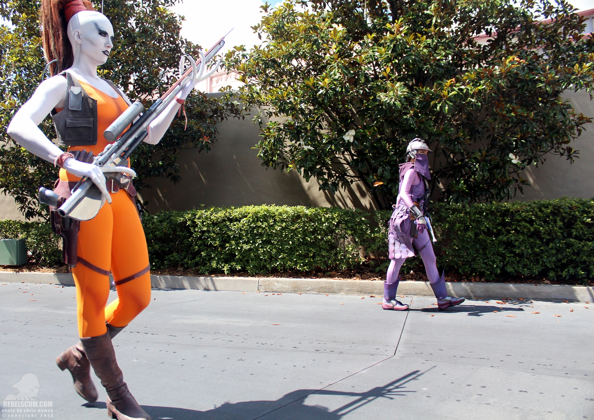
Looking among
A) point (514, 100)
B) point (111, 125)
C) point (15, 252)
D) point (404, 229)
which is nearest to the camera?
point (111, 125)

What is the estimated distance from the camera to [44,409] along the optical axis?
2.63 meters

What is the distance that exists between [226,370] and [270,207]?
3946 millimetres

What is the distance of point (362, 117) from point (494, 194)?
91.7 inches

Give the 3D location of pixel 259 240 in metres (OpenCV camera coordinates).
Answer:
(-0.58, 0.47, 6.86)

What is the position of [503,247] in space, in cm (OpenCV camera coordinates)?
(281, 51, 605)

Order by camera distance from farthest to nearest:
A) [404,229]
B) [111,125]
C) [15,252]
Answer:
[15,252], [404,229], [111,125]

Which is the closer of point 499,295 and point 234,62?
point 499,295

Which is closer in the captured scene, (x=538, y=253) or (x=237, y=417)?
(x=237, y=417)

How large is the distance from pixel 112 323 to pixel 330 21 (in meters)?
6.11

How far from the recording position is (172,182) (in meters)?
9.52

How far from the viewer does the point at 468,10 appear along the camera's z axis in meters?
6.31

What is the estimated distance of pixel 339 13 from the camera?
23.6ft

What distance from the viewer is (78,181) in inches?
92.0

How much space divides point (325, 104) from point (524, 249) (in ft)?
11.1

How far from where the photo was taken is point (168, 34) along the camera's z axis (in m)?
8.54

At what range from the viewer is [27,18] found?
7.60 metres

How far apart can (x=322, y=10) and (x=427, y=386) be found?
632 centimetres

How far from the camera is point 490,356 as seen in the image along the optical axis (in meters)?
3.51

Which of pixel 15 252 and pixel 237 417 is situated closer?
pixel 237 417

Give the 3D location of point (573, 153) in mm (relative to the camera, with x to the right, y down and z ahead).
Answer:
(4482, -908, 7188)

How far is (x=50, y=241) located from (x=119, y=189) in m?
6.84

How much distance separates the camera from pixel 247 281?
6676 mm
